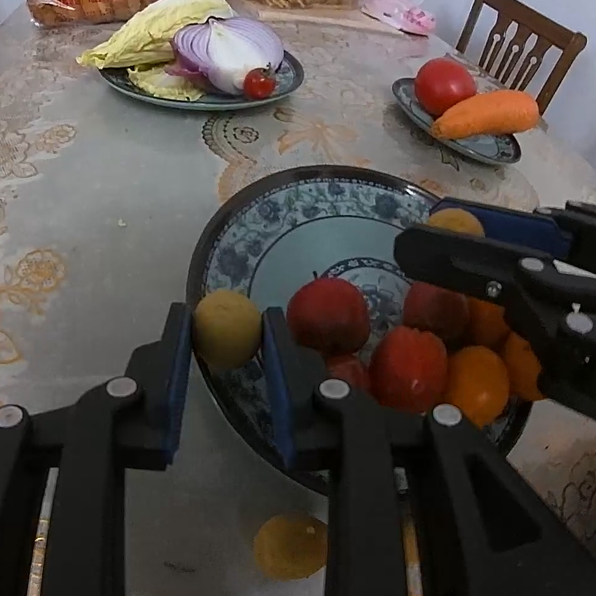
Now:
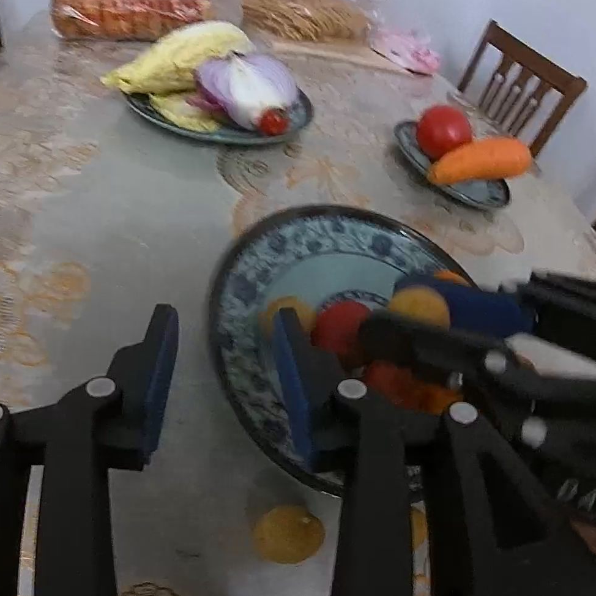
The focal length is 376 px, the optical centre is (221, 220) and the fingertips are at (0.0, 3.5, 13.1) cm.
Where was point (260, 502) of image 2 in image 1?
[256, 510]
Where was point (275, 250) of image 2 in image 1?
[267, 219]
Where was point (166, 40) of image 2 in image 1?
[141, 12]
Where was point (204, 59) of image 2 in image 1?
[182, 27]
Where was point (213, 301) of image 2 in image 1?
[198, 280]
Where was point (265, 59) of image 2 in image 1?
[248, 22]
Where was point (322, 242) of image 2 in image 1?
[319, 207]
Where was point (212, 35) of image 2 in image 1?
[190, 3]
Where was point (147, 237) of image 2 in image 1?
[126, 216]
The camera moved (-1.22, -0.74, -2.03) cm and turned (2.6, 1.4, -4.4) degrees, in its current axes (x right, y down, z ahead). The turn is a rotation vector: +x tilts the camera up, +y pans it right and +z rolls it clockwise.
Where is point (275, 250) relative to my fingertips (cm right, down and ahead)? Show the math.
Same point in image 1: (267, 219)
Lens distortion: small
With the camera's turn undone = (267, 219) rotated by (-2.6, -1.4, 4.4) degrees = (257, 239)
Parallax in x = 257 − 275 = -18 px
Pixels from centre = 257 − 221 = 36 px
Depth = (focal length × move right − pixels from centre × move ahead) / parallax = (376 × (-1.22) − 36 × (-2.03)) / (-18) = (-458.72 − (-73.08)) / (-18) = -385.64 / (-18) = 21.4 cm
Right of the camera = (x − centre x) × depth / focal length = (275 − 221) × 21.4 / 376 = 3.1 cm
Down from the camera = (y − centre y) × depth / focal length = (250 − 220) × 21.4 / 376 = 1.7 cm
From the fingertips = (right, down, depth) − fingertips = (3.1, 1.7, 21.4) − (0.0, 3.5, 13.1) = (3.1, -1.8, 8.3) cm
Between the fingers? no
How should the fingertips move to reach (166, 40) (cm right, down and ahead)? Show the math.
Same point in image 1: (141, 12)
Lens distortion: too large to triangulate
Depth ≈ 29.4 cm
Right of the camera ≈ -4.7 cm
Down from the camera ≈ -15.5 cm
From the fingertips = (right, down, depth) − fingertips = (-4.7, -15.5, 29.4) − (0.0, 3.5, 13.1) = (-4.7, -19.0, 16.3) cm
Between the fingers? no
